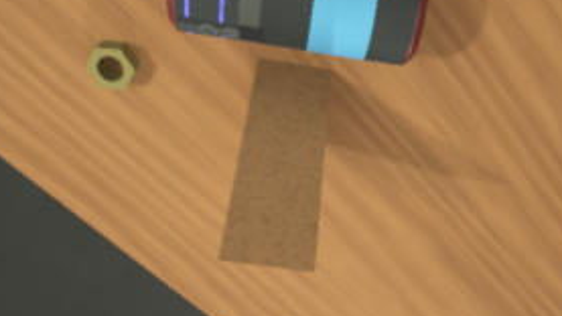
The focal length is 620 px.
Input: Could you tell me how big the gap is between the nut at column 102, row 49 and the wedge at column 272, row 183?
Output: 7 cm
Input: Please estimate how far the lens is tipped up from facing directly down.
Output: 30°
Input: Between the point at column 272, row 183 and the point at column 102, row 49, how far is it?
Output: 14 cm
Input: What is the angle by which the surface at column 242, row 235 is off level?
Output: 73°
